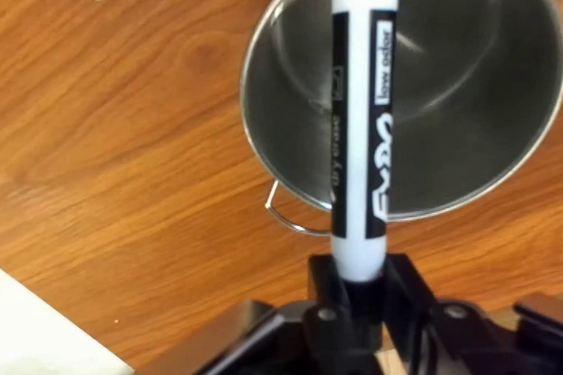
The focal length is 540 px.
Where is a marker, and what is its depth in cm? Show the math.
Location: (356, 165)
Edges: (331, 122), (392, 123)
Span in pixels = √((392 - 331)² + (123 - 122)²) = 61 px
Real span ≈ 1.6 cm
Distance from the camera = focal length × real span / span in pixels = 540 × 1.6 / 61 = 14.2 cm
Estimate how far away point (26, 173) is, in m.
0.294
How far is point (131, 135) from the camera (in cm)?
26.8
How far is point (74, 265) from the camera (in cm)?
34.1
